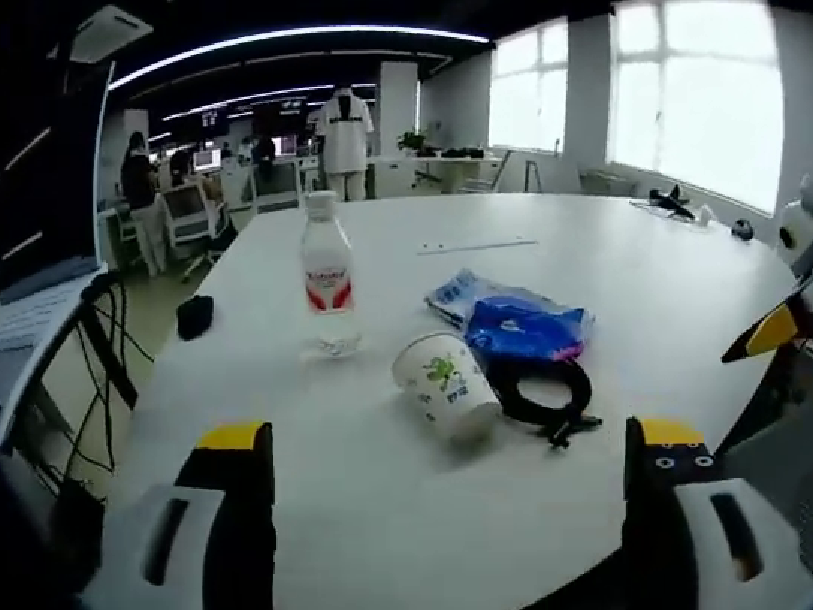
Operator: Trimming the image from the top edge downward, which of the paper cup seen at (435, 370) or the long white strip seen at (319, 29) stays visible longer?
Robot: The paper cup.
Operator: Using a camera frame where z increases straight out from the lens, is the z value of the paper cup seen at (435, 370) larger than that of the long white strip seen at (319, 29)?
Robot: No.
